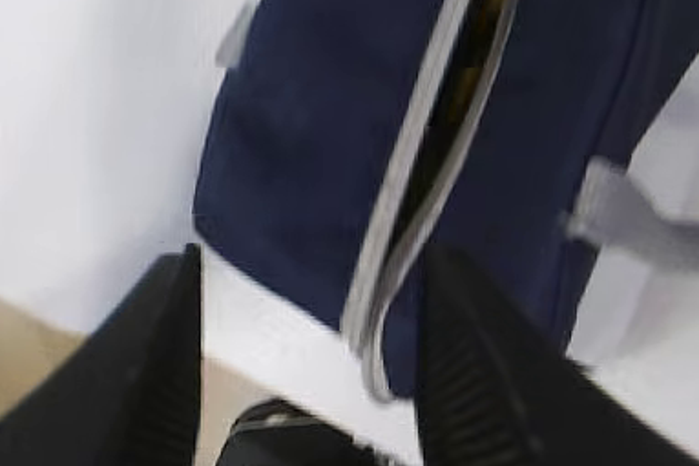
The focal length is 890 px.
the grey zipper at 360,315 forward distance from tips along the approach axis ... 12 centimeters
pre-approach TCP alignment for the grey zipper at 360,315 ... right 2 centimeters, down 9 centimeters
